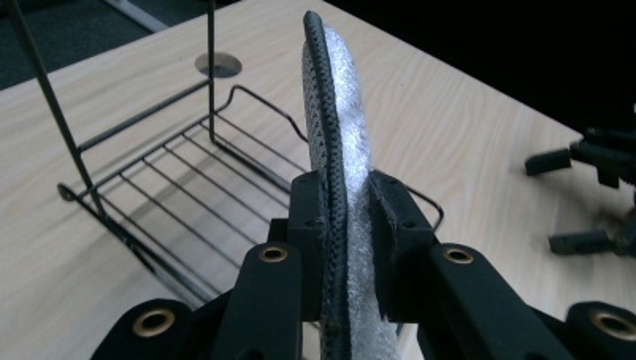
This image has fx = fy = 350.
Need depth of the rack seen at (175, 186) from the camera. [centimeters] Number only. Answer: 26.4
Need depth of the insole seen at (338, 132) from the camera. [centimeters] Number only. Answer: 10.8
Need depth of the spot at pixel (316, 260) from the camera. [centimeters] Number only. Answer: 7.9
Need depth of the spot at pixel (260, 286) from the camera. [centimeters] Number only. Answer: 6.1
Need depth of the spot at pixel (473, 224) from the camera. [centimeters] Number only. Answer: 31.0
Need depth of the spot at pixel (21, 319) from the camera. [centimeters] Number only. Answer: 18.7
